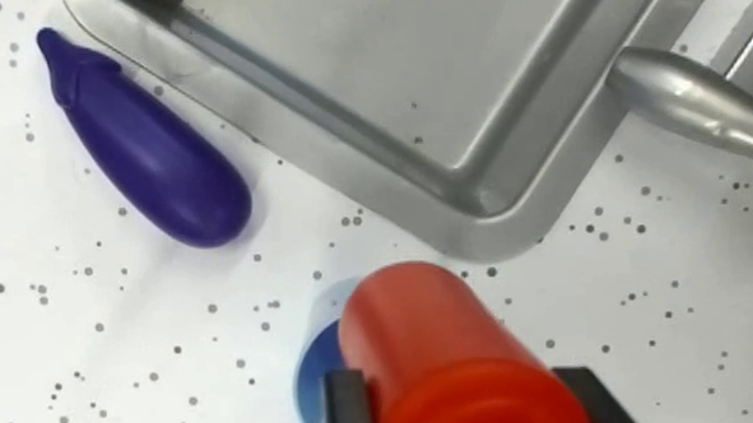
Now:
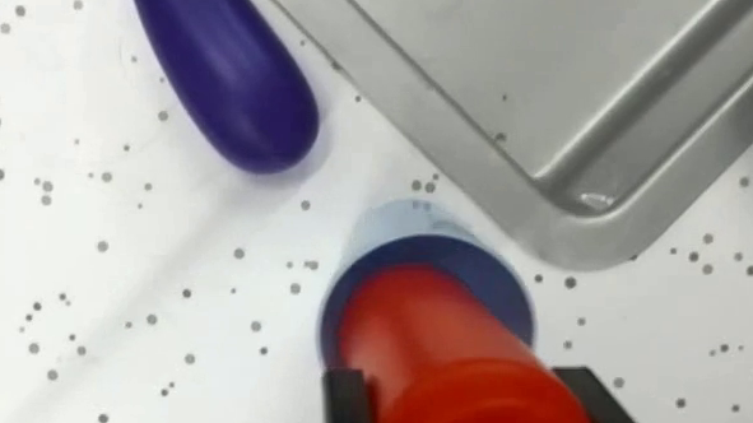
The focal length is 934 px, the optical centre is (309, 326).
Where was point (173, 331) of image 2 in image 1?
[172, 379]
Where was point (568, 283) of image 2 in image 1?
[490, 273]
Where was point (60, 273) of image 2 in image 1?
[70, 355]
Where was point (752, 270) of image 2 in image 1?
[641, 229]
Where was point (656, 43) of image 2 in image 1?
[534, 30]
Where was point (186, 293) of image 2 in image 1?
[177, 349]
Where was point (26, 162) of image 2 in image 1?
[19, 273]
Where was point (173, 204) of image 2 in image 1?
[148, 280]
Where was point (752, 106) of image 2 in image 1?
[610, 96]
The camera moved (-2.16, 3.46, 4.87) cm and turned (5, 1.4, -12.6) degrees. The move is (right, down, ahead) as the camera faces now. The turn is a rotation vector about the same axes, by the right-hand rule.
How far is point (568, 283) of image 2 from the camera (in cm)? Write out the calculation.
In image 1: (490, 273)
Lens distortion: small
Corrected for the turn = (490, 273) rotated by (-5, -1.4, 12.6) degrees = (465, 392)
Parallax in y = 392 - 283 = 109 px
Pixels from centre = 392 - 326 = 66 px
Depth = (focal length * move down - pixels from centre * move ahead) / parallax = (934 * 3.46 - 66 * 4.87) / 109 = (3231.64 - 321.42) / 109 = 2910.22 / 109 = 26.7 cm
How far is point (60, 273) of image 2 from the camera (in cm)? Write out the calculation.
In image 1: (70, 355)
Lens distortion: small
Corrected for the turn = (70, 355) rotated by (-5, -1.4, 12.6) degrees = (35, 381)
Parallax in y = 381 - 273 = 108 px
Pixels from centre = 381 - 326 = 55 px
Depth = (focal length * move down - pixels from centre * move ahead) / parallax = (934 * 3.46 - 55 * 4.87) / 108 = (3231.64 - 267.85) / 108 = 2963.79 / 108 = 27.4 cm
